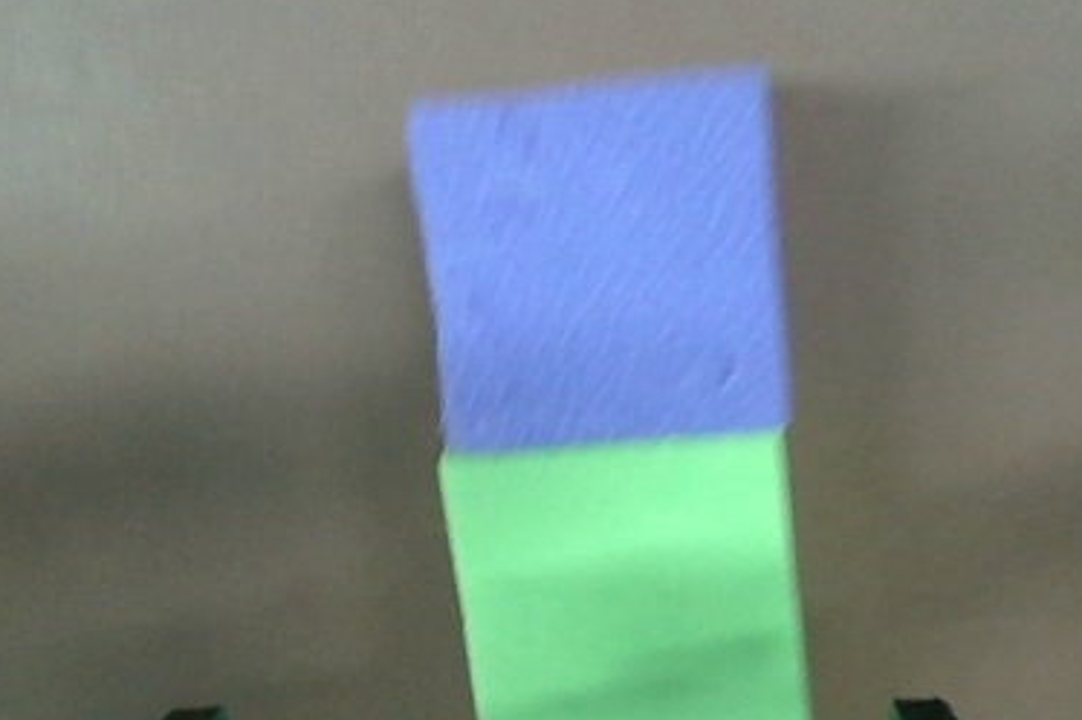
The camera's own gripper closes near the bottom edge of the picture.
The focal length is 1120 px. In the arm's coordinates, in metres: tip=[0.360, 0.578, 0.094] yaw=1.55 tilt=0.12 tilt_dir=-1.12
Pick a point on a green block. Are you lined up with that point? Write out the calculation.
Green block: at (623, 597)
Where the gripper would land: (603, 601)
Error right in the picture ≈ 0.004 m
Error up in the picture ≈ 0.001 m
Picture right, in the arm's axes = (cos(yaw), sin(yaw)) = (cos(1.55), sin(1.55)) = (0.021, 1.000)
Picture up, in the arm's axes = (-sin(yaw), cos(yaw)) = (-1.000, 0.021)
Move = error right × picture right + error up × picture up = 0.004 × (0.021, 1.000) + 0.001 × (-1.000, 0.021) = (-0.001, 0.004) m
Goal = tip + move = (0.360, 0.578) + (-0.001, 0.004) = (0.359, 0.582) m
Distance to move = √((-0.001)² + 0.004²) = 0.004 m
Lined up (within 0.02 m)? 0.004 < 0.02, so yes
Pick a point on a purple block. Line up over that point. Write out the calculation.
Purple block: at (600, 258)
Where the gripper would land: (603, 601)
Error right in the picture ≈ 0.002 m
Error up in the picture ≈ 0.063 m
Picture right, in the arm's axes = (cos(yaw), sin(yaw)) = (cos(1.55), sin(1.55)) = (0.021, 1.000)
Picture up, in the arm's axes = (-sin(yaw), cos(yaw)) = (-1.000, 0.021)
Move = error right × picture right + error up × picture up = 0.002 × (0.021, 1.000) + 0.063 × (-1.000, 0.021) = (-0.063, 0.003) m
Goal = tip + move = (0.360, 0.578) + (-0.063, 0.003) = (0.297, 0.581) m
Distance to move = √((-0.063)² + 0.003²) = 0.063 m
Lined up to begin with (within 0.02 m)? 0.063 ≥ 0.02, so no
